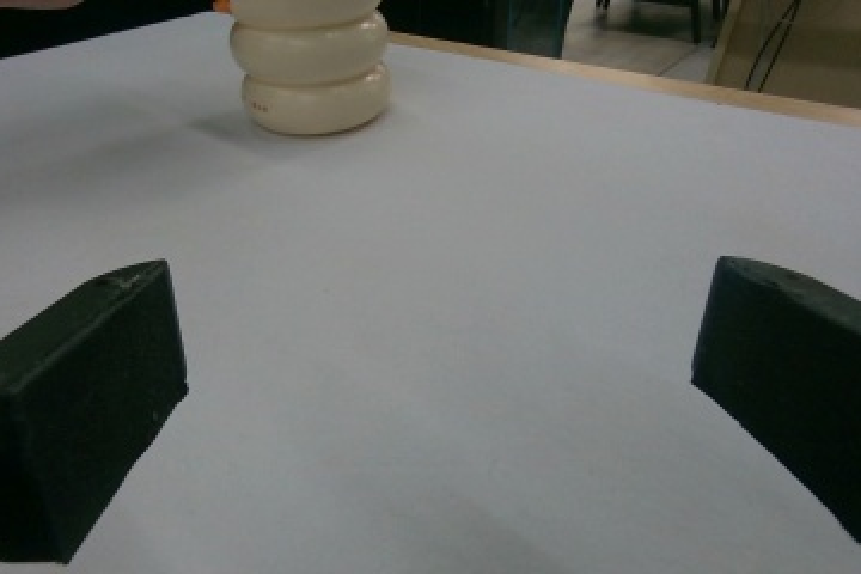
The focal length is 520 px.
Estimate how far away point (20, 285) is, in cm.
23.0
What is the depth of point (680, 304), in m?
0.199
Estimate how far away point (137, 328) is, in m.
0.076
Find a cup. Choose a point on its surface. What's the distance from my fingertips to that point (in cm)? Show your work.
Where the fingertips would meet: pixel (442, 316), depth ≈ 11.2 cm
Cup: pixel (314, 72), depth ≈ 31.2 cm
Forward = object depth - fingertip depth = 31.2 - 11.2 = 20.0 cm
Right of the fingertips ≈ -6.1 cm
Down from the fingertips ≈ -13.5 cm
Total distance = sqrt(forward^2 + right^2 + down^2) = sqrt(20.0^2 + (-6.1)^2 + (-13.5)^2) = 24.9 cm
